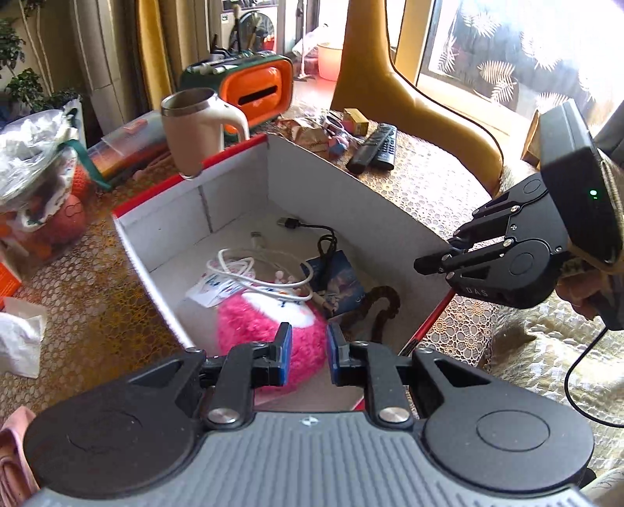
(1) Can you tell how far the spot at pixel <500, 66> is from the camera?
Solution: 60.7 inches
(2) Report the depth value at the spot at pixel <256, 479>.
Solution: 1.6 inches
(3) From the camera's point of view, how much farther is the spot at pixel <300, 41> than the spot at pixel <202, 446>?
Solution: 82.2 inches
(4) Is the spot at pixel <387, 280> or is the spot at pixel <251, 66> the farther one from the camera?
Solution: the spot at pixel <251, 66>
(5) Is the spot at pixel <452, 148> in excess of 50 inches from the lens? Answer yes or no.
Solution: no
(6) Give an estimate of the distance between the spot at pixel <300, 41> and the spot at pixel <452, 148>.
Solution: 86.0 inches
